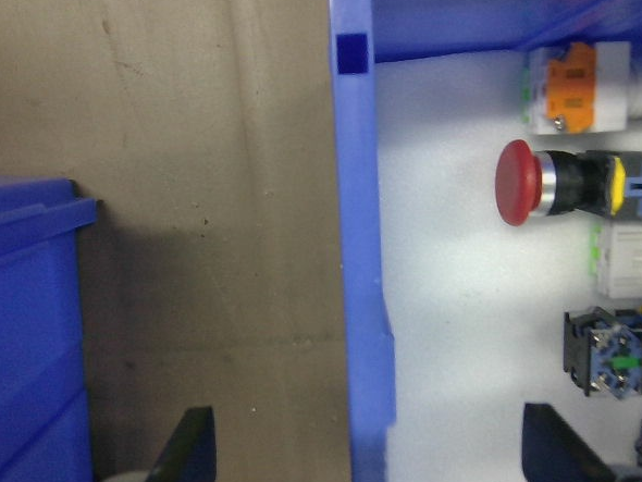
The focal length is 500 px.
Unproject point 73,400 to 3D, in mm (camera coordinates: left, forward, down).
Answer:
(141, 290, 91)

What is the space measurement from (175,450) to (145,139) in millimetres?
200

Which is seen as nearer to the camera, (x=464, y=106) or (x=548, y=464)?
(x=548, y=464)

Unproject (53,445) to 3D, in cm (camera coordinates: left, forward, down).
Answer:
(14.1, 26.8, 10.8)

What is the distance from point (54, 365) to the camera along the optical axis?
0.269 m

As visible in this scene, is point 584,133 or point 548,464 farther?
point 584,133

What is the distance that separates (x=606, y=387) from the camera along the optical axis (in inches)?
9.12

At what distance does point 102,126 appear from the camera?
0.914ft

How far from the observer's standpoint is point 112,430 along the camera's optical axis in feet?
1.028

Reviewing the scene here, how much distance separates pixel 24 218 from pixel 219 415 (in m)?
0.161

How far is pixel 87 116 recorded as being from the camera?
0.913 ft

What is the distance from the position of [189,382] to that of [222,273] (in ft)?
0.233

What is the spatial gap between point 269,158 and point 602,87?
0.163 m

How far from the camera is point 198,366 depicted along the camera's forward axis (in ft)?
0.993

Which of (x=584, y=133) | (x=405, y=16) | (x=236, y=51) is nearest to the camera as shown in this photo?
(x=405, y=16)

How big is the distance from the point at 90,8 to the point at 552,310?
0.947ft

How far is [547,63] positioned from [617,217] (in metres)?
0.070

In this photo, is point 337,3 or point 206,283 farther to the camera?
point 206,283

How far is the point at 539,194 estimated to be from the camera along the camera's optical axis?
0.692 feet

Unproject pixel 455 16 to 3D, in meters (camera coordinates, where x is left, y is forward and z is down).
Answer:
(-0.046, 0.172, -0.077)

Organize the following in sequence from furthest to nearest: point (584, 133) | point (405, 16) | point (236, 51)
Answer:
point (236, 51), point (584, 133), point (405, 16)

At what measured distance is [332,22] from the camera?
13.7 cm

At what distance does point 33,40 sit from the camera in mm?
272
